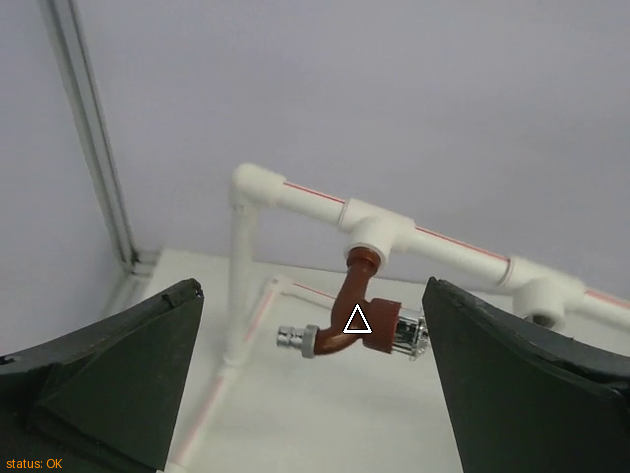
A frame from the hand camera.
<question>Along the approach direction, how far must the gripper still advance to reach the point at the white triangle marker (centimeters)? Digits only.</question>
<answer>5.0</answer>
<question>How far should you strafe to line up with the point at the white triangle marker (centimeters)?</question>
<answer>right 3.1</answer>
